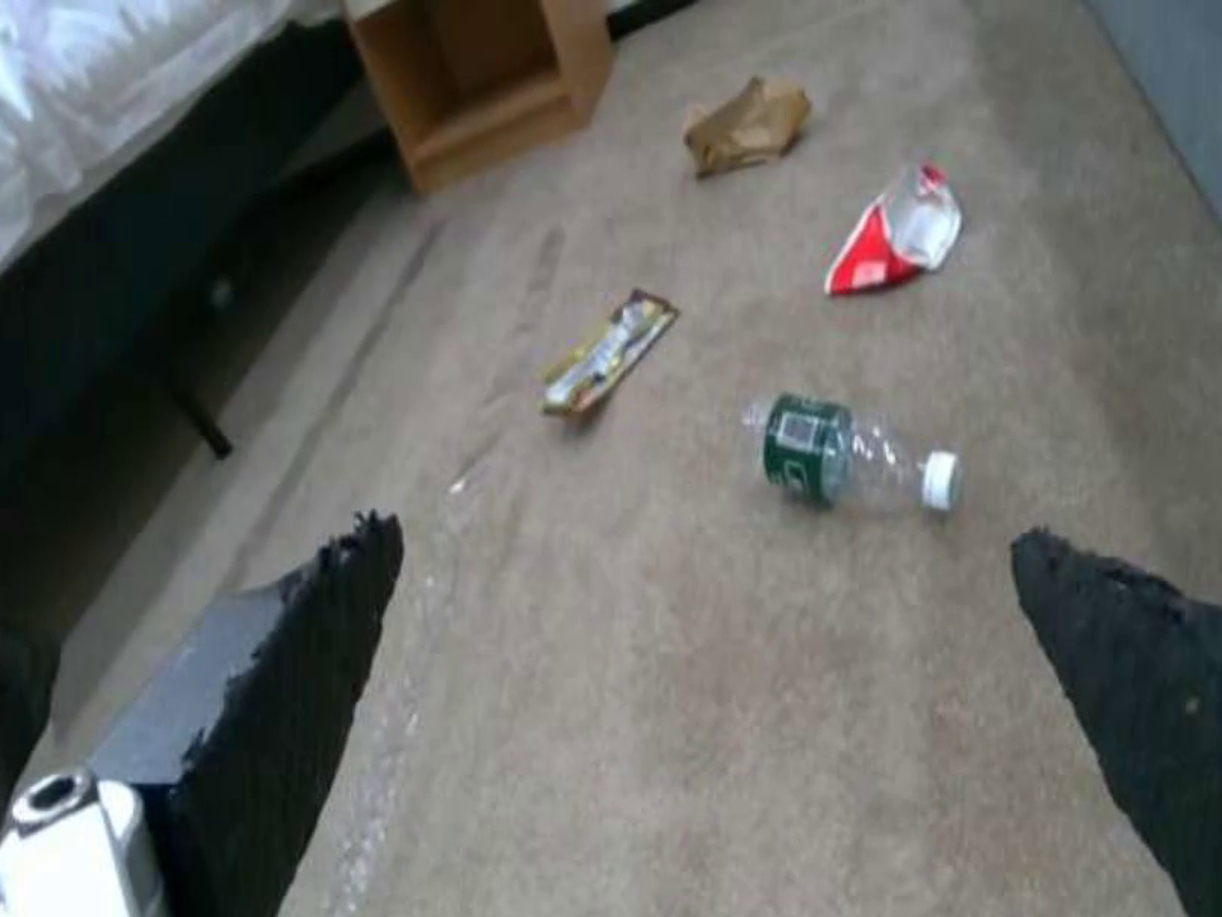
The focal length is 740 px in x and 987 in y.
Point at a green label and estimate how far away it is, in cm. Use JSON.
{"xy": [805, 444], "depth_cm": 57.9}
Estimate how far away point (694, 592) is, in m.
0.615
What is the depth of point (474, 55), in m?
1.691
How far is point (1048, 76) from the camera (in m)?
0.884
